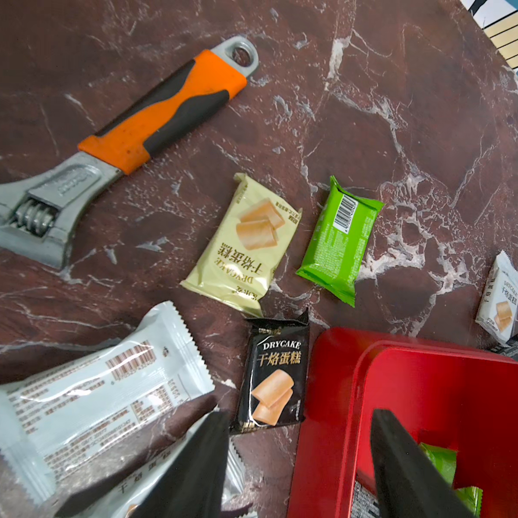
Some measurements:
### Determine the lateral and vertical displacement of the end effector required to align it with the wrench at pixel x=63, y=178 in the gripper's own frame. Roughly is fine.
12 centimeters left, 6 centimeters up

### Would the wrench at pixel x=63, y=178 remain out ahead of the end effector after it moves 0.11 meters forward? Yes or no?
No

